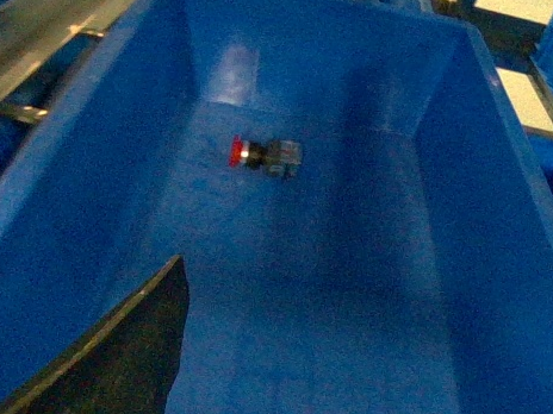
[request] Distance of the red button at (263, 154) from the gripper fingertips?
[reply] 450 mm
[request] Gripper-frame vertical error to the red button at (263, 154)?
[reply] down: 182 mm
